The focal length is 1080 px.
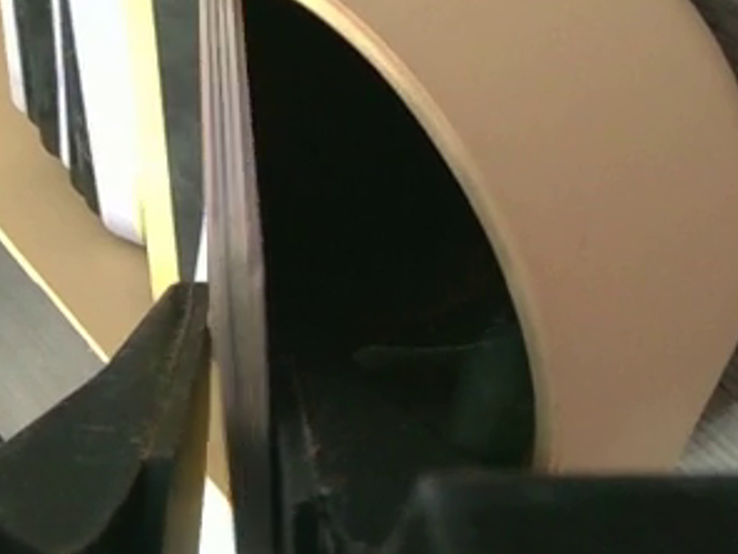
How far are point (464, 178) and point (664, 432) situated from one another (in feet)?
0.145

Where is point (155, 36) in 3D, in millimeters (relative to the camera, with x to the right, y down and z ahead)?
(-30, -34, 147)

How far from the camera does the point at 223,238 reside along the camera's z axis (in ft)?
0.436

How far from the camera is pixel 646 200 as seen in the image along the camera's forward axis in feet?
0.343

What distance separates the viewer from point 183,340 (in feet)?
0.385

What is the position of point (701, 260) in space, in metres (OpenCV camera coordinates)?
(0.033, -0.002, 0.112)

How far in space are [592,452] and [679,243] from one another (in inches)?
0.86

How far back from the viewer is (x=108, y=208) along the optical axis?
197 mm

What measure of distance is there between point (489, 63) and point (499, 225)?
0.051ft

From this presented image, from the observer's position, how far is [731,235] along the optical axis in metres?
0.115

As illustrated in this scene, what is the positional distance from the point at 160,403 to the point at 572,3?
5.5 cm

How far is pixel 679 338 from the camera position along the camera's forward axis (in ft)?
0.371

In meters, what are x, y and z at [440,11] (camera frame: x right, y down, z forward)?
(0.006, -0.024, 0.098)

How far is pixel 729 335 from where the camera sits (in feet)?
0.400

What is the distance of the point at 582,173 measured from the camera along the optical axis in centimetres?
9.9

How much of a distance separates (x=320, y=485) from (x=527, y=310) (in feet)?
0.082

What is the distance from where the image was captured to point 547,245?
0.312ft
